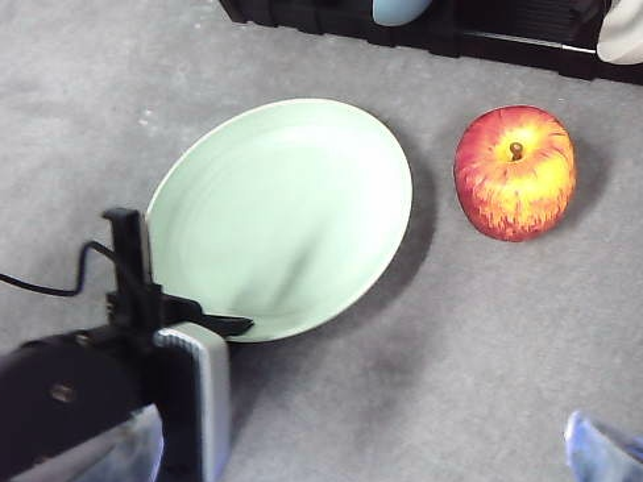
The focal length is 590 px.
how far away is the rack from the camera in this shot From where the picture was taken, the rack is about 410 mm away.
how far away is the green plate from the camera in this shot From where the picture was taken, the green plate is about 445 mm away.
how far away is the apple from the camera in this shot From where the picture was taken, the apple is about 338 mm away.
